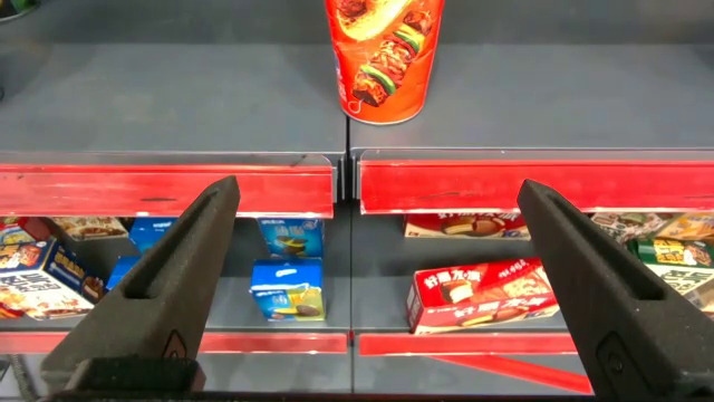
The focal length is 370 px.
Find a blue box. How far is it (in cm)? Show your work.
Pixel: (286, 283)
Edge pixels: (250, 291), (320, 289)
Apparent size = √((320 - 250)² + (291 - 289)²) = 70 px
Physical size ≈ 8.7 cm
Distance = focal length × physical size / apparent size = 370 × 8.7 / 70 = 46.0 cm
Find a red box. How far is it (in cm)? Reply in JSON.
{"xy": [466, 296], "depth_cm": 46.3}
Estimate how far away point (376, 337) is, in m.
0.526
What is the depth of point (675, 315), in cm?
7.2
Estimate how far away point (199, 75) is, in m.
0.305
